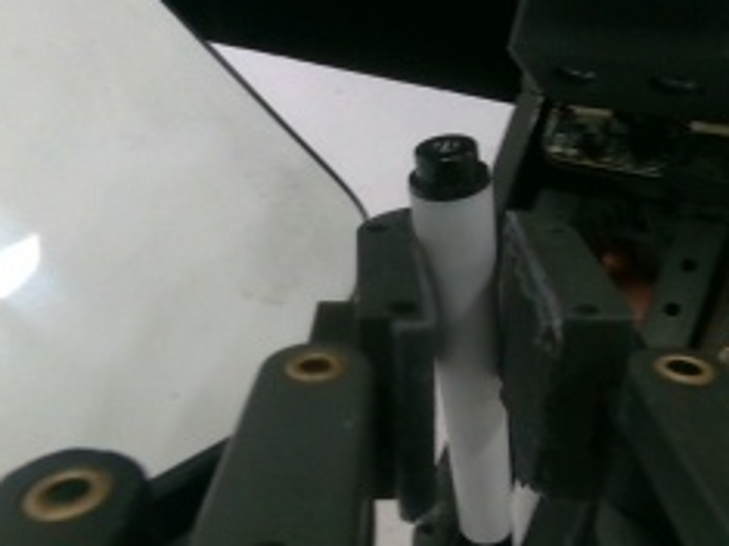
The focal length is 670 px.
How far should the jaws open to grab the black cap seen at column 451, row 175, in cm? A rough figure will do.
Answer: 1 centimetre
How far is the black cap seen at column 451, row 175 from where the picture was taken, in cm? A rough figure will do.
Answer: 10 centimetres
